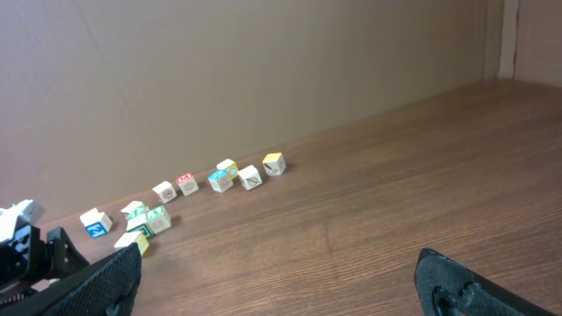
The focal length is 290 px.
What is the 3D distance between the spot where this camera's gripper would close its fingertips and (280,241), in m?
0.287

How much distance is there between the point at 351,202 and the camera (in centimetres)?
39.7

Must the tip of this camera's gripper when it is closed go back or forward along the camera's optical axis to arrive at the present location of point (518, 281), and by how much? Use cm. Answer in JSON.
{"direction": "forward", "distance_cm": 14.7}

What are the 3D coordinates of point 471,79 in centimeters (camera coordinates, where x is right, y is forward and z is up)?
(42.5, 61.8, 17.1)

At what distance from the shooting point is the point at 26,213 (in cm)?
38.2

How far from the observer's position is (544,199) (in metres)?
0.306

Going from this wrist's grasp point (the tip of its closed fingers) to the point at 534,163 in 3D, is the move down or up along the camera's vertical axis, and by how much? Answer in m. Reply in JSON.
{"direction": "up", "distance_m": 0.027}

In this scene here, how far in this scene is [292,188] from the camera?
47.3cm

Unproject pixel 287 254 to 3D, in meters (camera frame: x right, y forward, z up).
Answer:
(0.012, 0.350, -0.119)

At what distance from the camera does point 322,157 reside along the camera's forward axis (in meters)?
0.534

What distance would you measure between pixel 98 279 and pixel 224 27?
53.2cm

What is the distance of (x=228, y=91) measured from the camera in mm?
578

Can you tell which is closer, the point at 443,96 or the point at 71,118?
the point at 71,118

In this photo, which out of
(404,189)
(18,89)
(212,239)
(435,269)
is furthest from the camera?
(18,89)

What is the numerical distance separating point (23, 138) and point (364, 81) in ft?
2.336

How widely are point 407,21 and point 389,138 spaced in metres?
0.239

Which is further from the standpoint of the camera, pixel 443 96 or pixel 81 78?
pixel 443 96

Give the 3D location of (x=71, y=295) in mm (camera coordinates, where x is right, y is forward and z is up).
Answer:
(-47, 64, -32)

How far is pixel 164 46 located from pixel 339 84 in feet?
1.152

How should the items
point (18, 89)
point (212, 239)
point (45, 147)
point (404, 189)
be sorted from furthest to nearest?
point (45, 147)
point (18, 89)
point (212, 239)
point (404, 189)

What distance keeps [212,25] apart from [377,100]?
0.369 m

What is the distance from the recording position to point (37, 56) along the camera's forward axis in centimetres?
51.6

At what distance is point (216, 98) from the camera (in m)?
0.582

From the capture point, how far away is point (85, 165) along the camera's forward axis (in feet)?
2.011

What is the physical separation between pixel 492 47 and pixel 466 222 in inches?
18.90

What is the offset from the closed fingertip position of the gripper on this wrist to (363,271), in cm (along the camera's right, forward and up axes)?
(9.0, 20.1, -8.4)

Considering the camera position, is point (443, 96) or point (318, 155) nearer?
point (318, 155)
